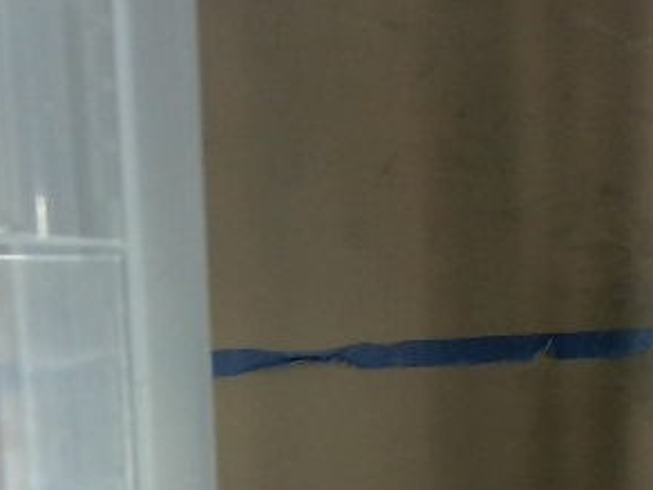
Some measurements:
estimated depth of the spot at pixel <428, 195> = 365 mm
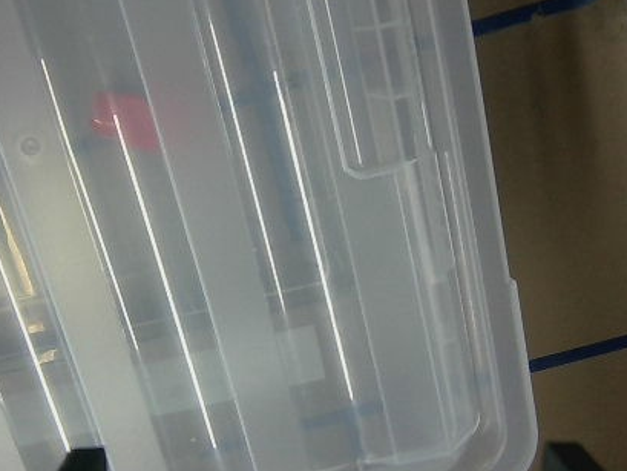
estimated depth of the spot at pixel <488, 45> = 440 mm
